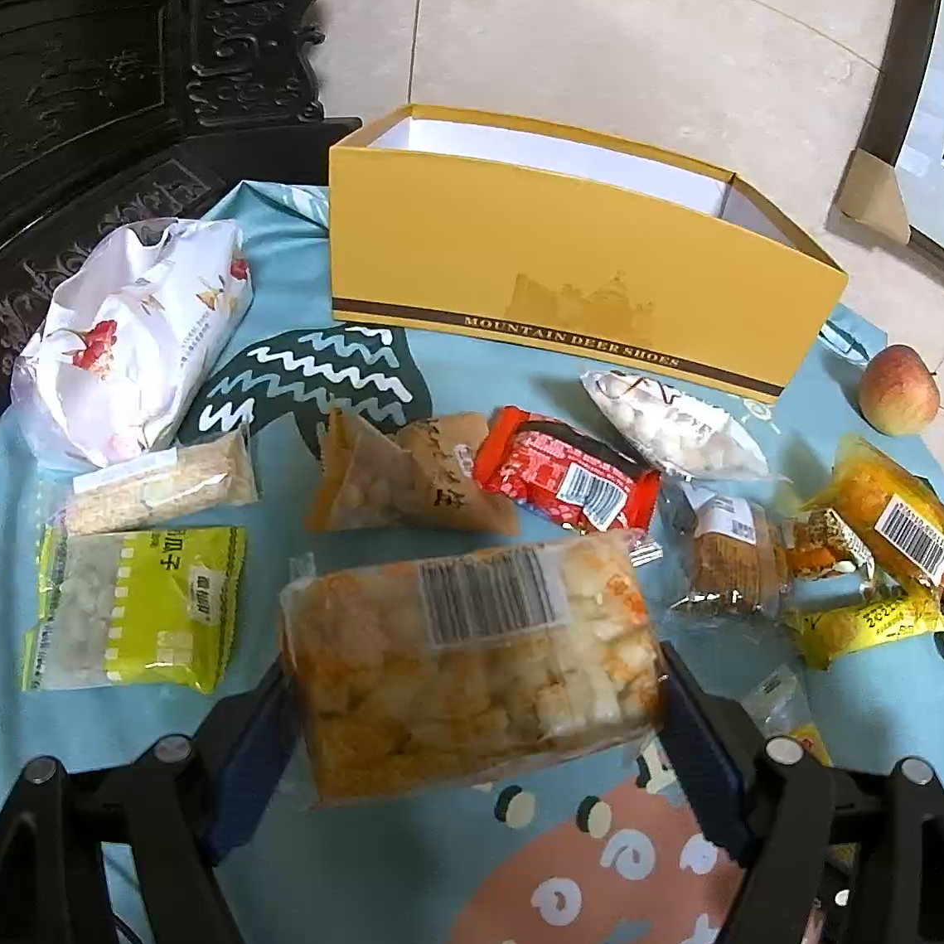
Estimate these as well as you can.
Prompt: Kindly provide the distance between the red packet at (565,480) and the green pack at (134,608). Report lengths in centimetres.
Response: Looks like 19.1 cm.

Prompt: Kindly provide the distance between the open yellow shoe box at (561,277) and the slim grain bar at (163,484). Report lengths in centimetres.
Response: Looks like 24.2 cm.

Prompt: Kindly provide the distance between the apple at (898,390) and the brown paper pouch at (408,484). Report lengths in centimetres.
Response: Looks like 38.7 cm.

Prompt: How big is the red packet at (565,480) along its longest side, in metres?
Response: It comes to about 0.087 m.

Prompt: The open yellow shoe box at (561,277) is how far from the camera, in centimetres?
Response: I'd say 27.4 cm.

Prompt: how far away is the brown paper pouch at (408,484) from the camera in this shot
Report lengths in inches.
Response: The brown paper pouch at (408,484) sits about 8.0 in away.

